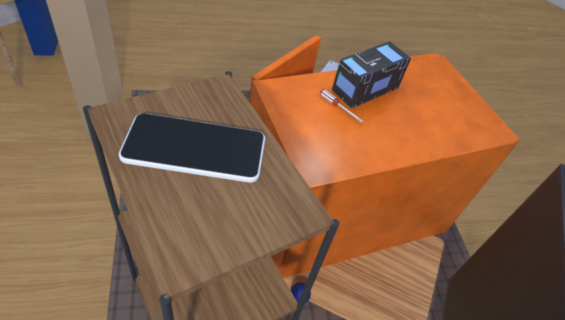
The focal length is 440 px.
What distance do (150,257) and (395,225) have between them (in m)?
0.63

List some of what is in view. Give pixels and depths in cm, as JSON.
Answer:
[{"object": "phone", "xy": [194, 147], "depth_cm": 50.2}, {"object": "screwdriver", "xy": [336, 102], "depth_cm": 81.1}, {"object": "box", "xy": [370, 74], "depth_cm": 77.3}]

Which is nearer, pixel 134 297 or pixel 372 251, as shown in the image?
pixel 134 297

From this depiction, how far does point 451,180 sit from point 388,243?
223 millimetres

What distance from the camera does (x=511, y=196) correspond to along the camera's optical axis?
2.10m

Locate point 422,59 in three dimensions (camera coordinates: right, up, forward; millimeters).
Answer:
(306, 220, 957)

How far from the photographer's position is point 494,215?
6.616 ft

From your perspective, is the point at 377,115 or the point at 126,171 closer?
the point at 126,171

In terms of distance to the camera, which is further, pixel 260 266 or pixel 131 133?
pixel 260 266

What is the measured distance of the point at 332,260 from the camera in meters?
0.95

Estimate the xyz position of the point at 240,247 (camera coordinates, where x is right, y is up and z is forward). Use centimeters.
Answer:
(-4.2, -8.8, 43.7)

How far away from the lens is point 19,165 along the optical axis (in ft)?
6.05

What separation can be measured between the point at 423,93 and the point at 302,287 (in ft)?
1.51

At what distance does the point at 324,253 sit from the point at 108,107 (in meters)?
0.32

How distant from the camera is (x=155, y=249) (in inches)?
16.65

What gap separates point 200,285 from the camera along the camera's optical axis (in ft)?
1.35

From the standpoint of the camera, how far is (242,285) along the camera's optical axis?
2.155ft

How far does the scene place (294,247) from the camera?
83.4cm
